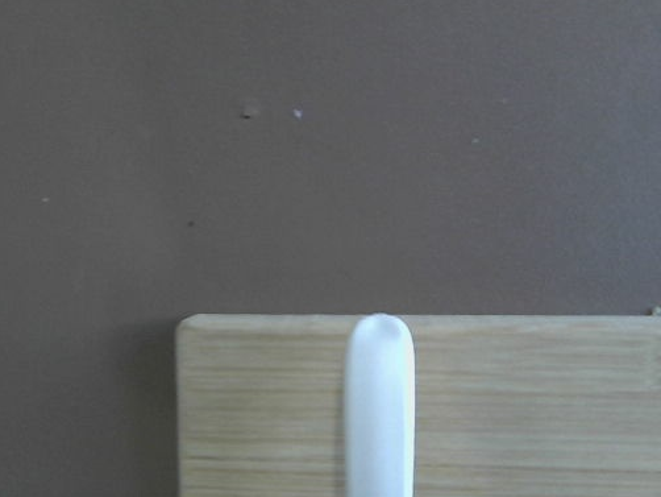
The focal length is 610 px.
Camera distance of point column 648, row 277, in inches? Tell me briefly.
From the viewpoint of this photo, point column 648, row 277 is 7.4 inches away.
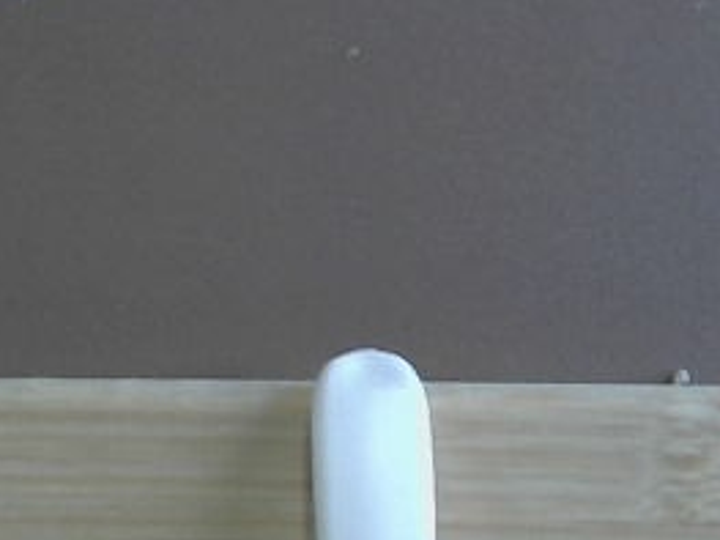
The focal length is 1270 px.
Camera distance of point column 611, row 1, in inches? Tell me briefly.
From the viewpoint of this photo, point column 611, row 1 is 8.3 inches away.
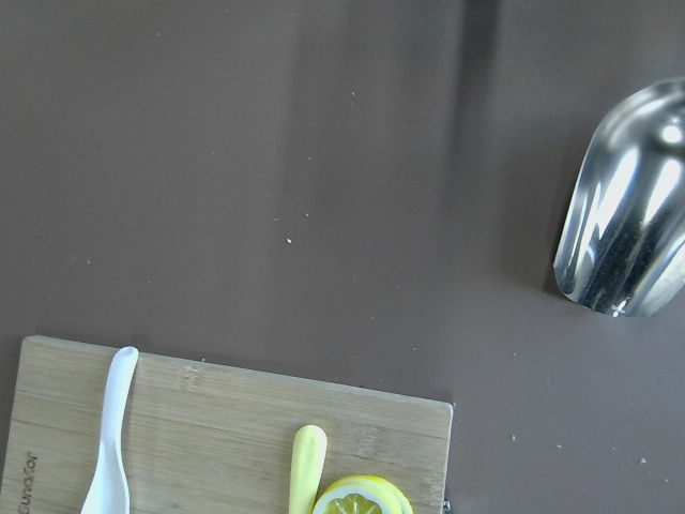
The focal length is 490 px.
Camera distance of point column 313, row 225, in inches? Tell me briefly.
From the viewpoint of this photo, point column 313, row 225 is 14.4 inches away.
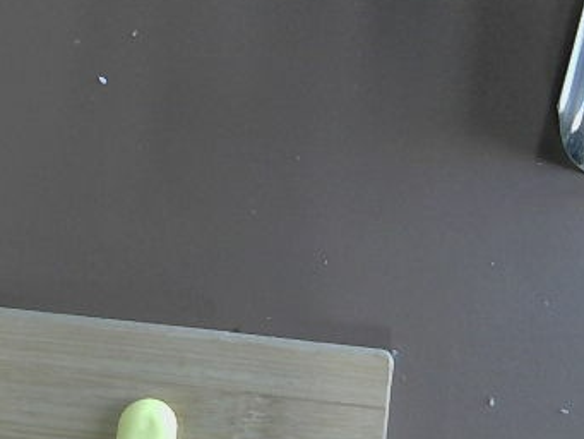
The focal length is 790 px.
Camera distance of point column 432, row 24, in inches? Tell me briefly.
From the viewpoint of this photo, point column 432, row 24 is 12.7 inches away.
